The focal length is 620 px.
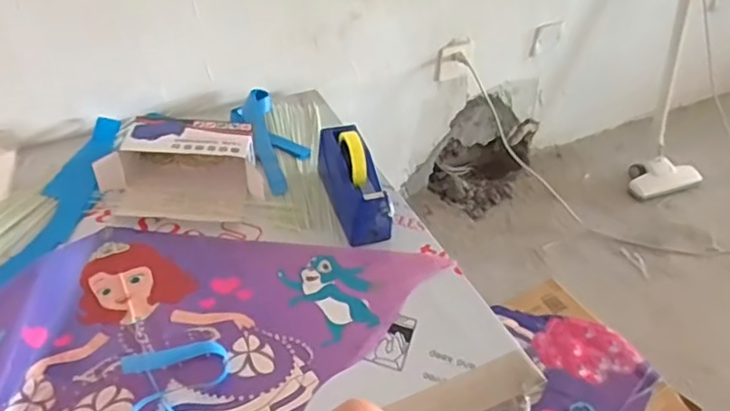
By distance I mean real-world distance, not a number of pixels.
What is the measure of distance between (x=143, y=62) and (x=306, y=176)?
369mm

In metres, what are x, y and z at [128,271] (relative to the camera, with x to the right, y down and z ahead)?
(-0.350, 0.097, 0.916)

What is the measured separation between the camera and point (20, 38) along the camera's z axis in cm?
100.8

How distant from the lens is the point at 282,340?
2.772 ft

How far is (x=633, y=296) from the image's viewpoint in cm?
145.0

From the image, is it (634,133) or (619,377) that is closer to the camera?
(619,377)

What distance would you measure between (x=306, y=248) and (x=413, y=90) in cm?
64.9

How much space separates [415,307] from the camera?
2.916 feet

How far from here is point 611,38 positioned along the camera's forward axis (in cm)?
163.7

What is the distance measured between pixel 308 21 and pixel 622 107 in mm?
993

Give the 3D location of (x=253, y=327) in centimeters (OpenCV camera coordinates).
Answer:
(-15.5, 16.8, 85.6)

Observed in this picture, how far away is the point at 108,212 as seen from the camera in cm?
99.5

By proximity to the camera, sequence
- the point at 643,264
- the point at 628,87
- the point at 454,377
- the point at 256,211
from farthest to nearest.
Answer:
the point at 628,87
the point at 643,264
the point at 256,211
the point at 454,377

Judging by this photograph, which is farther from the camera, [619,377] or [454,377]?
[619,377]

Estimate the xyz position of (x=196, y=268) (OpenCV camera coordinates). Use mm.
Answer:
(-254, 95, 931)

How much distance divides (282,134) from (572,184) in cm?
98.6

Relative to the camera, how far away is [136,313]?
2.830 feet

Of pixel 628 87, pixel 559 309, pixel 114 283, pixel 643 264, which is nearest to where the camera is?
pixel 114 283

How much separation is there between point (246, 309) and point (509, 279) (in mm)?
873

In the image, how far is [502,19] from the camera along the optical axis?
141.7 centimetres

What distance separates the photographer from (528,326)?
1.249m

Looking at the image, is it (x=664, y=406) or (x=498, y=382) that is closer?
(x=498, y=382)

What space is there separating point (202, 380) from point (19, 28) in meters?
0.654
